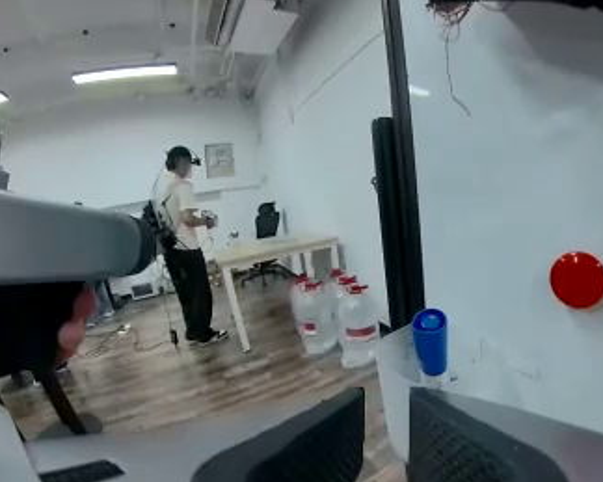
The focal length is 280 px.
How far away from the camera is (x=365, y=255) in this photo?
7.237ft

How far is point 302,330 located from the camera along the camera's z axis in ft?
7.247

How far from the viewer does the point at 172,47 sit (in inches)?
134.41

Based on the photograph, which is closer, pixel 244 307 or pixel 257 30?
pixel 257 30

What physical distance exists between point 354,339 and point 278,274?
239.4 cm

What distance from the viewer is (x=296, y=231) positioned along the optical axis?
12.306 feet

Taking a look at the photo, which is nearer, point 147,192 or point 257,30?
point 257,30

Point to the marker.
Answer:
(430, 341)

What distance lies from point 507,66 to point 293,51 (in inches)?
138.09

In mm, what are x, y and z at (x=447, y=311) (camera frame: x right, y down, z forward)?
(109, 55, 190)

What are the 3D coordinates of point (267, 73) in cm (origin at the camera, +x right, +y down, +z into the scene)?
(-60.8, -244.4, 394.0)

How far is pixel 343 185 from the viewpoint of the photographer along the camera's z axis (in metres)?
2.367

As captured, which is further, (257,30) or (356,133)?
(257,30)

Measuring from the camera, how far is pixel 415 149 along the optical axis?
196 millimetres

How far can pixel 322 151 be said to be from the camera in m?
2.625

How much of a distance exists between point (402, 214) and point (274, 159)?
13.591 ft

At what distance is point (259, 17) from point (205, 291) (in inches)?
103.48

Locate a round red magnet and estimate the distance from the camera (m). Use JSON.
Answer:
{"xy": [579, 281], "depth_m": 0.090}

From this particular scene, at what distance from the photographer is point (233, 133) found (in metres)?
4.515
